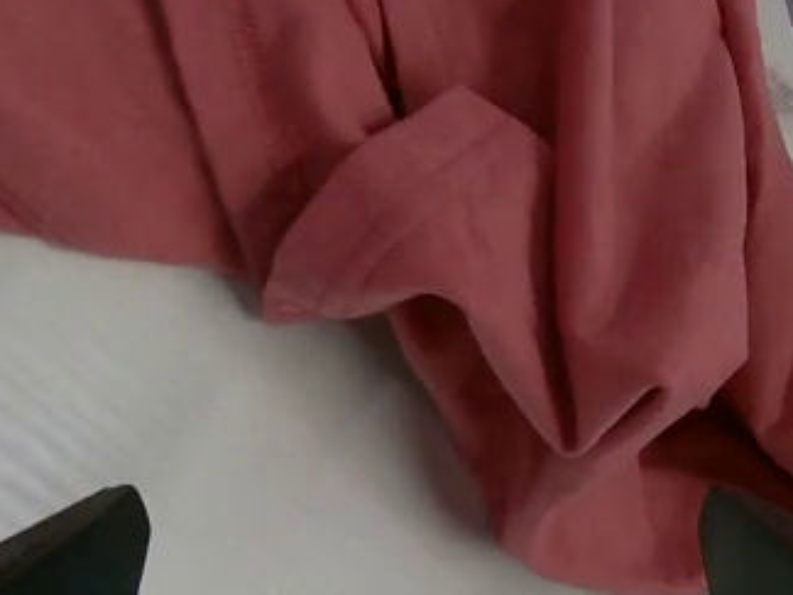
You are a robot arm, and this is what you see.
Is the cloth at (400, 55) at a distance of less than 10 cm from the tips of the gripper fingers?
nope

